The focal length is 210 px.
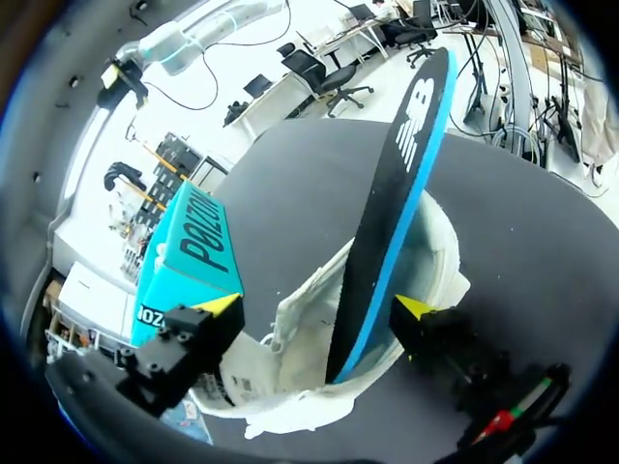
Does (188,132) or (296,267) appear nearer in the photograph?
(296,267)

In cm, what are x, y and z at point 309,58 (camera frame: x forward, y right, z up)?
(179.6, -5.3, 200.7)

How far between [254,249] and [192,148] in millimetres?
2508

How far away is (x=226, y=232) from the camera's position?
48.6cm

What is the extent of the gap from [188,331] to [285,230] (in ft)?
0.95

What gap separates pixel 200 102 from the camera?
2.12 m

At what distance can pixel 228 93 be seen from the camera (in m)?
2.24

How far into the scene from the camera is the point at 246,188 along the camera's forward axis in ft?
1.89

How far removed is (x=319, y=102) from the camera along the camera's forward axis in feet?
9.07

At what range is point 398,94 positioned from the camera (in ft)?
5.46

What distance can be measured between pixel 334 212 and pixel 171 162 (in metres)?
2.63

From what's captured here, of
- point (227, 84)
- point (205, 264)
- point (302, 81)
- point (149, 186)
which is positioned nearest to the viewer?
point (205, 264)

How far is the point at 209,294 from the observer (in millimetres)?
287

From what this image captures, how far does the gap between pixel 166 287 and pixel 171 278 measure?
0.02m

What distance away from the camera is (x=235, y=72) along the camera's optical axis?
2.11 m

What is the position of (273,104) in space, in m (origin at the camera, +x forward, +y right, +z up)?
(2.701, -0.622, 1.902)

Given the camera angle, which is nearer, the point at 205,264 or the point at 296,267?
the point at 296,267

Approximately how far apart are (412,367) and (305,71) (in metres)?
2.30

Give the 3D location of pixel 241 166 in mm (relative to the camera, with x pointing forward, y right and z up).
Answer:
(733, -280, 237)

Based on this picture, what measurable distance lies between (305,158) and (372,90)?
2229 millimetres

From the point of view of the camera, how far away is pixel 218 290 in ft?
0.96

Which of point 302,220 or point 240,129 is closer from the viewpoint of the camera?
point 302,220

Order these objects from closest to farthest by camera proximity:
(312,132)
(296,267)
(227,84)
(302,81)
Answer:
1. (296,267)
2. (312,132)
3. (227,84)
4. (302,81)
